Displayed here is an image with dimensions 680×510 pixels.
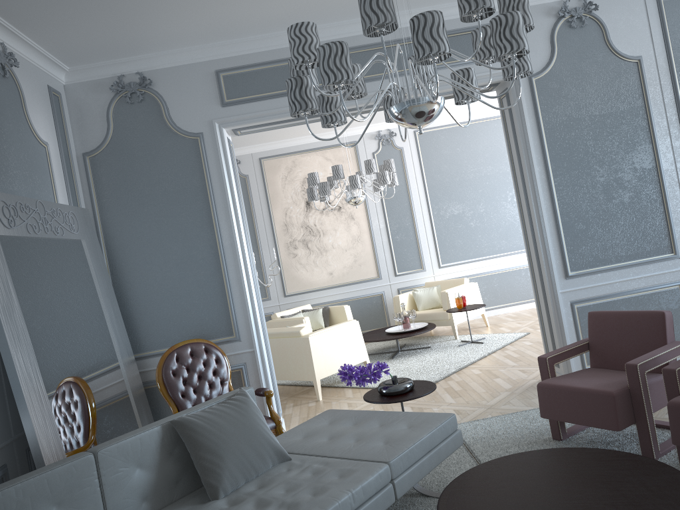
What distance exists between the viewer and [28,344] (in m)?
2.65

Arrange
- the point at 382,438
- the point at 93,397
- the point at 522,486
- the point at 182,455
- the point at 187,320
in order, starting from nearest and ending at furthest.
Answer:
the point at 522,486, the point at 182,455, the point at 382,438, the point at 93,397, the point at 187,320

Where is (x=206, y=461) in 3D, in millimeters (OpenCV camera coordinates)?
(-522, 844, 2295)

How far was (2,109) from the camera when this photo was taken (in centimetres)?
309

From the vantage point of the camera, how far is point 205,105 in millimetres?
4018

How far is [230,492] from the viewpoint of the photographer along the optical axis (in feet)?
7.54

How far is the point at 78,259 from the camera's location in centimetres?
351

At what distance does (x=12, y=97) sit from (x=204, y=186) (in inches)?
49.2

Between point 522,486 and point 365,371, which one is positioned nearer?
point 522,486

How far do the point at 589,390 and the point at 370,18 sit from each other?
201cm

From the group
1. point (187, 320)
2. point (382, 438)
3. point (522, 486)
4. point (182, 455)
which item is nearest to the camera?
point (522, 486)

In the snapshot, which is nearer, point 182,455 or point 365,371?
point 182,455

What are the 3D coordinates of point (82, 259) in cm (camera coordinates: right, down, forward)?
(-156, 9, 357)

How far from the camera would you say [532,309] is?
7702mm

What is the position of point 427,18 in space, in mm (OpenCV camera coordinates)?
(280, -721, 1876)

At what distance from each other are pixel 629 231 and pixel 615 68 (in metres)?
1.14

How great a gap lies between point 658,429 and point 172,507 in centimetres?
242

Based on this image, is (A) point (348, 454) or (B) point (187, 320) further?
(B) point (187, 320)

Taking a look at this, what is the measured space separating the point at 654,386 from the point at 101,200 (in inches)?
137

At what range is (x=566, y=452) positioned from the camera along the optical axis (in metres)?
2.43

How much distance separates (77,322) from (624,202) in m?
3.62

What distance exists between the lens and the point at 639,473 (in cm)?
213

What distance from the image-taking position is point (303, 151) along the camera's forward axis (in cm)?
767
